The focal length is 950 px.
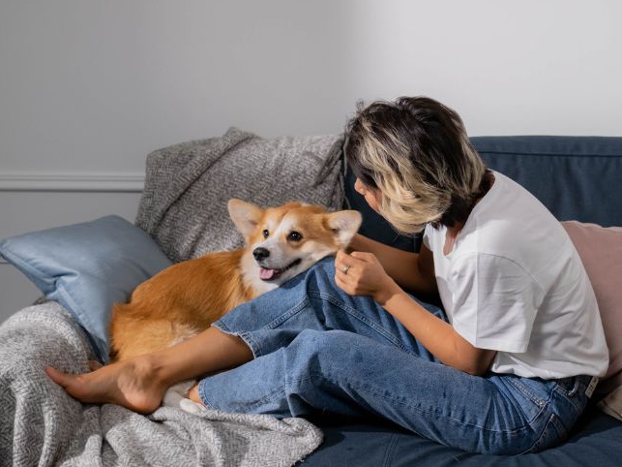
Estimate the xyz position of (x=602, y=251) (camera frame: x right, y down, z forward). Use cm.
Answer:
(62, 4, 199)

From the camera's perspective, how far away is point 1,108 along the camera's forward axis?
2726 millimetres

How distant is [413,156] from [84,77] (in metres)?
1.34

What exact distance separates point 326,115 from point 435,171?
0.97 metres

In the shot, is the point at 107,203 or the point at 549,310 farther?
the point at 107,203

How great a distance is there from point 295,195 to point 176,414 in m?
0.61

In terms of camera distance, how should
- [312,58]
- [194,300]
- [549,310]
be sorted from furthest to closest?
[312,58] → [194,300] → [549,310]

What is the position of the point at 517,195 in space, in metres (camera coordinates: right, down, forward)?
(0.38, -0.07, 1.73)

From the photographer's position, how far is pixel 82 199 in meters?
2.73

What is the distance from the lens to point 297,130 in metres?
2.60

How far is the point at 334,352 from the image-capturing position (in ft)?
5.90

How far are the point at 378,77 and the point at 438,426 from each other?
1080 mm

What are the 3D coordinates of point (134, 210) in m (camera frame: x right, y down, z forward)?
(-0.49, -0.07, 2.71)

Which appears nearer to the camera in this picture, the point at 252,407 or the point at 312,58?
the point at 252,407

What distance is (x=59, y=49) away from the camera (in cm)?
266

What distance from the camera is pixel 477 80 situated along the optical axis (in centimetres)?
246

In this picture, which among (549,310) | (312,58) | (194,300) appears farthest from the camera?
(312,58)

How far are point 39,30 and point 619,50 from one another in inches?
61.5

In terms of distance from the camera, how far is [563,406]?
1.74 metres

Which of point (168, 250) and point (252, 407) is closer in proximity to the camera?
point (252, 407)

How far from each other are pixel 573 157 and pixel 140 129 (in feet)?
3.89

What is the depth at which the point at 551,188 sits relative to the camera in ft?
7.17

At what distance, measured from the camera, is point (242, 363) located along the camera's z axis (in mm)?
1994
